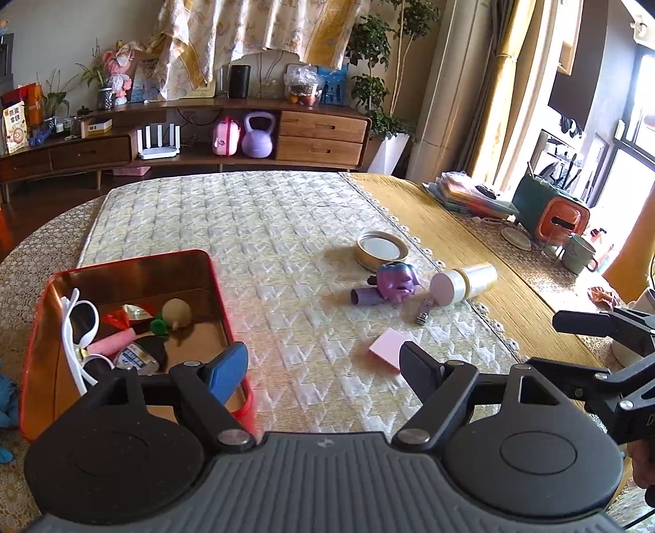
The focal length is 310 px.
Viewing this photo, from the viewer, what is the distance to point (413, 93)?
166.6 cm

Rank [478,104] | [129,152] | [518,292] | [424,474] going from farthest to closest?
1. [478,104]
2. [129,152]
3. [518,292]
4. [424,474]

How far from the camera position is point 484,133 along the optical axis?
1.463 metres

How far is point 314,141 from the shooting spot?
160.5 cm

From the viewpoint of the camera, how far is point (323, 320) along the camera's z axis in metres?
0.331

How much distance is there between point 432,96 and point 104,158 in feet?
6.508

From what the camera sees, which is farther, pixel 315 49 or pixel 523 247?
pixel 315 49

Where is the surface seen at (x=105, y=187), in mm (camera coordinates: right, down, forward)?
(-1298, -509, 1430)

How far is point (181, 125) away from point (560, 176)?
2694 mm

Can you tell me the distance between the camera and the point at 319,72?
161.0 cm

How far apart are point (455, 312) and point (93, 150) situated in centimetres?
185.3

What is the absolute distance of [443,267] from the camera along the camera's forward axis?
17.87 inches

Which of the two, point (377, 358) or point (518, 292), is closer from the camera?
point (377, 358)

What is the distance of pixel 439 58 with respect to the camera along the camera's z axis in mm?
1449

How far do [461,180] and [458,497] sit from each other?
788mm

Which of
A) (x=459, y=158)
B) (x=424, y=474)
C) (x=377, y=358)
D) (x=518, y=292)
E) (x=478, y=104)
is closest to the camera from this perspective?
(x=424, y=474)

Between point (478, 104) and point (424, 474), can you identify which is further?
point (478, 104)

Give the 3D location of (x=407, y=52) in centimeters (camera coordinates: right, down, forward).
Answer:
(51.0, -135.7, 147.8)

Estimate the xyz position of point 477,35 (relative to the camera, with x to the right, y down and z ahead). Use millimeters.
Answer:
(906, -1400, 1223)

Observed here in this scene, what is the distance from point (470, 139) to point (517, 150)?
32.9 cm

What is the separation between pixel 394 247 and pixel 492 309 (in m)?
0.173

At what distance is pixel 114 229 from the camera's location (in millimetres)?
390

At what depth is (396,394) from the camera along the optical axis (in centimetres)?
26.7
